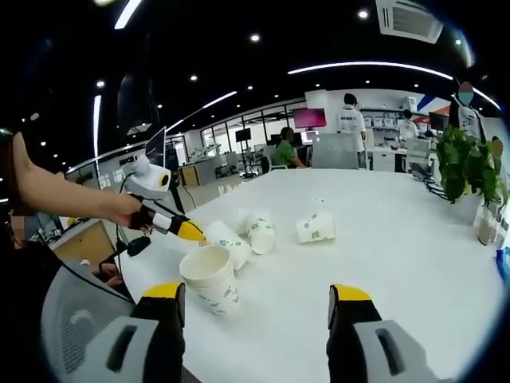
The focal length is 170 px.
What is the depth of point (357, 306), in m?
0.068
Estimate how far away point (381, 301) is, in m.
0.173
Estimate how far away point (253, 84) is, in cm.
356.7
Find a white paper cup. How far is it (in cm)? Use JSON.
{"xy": [259, 225], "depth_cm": 36.3}
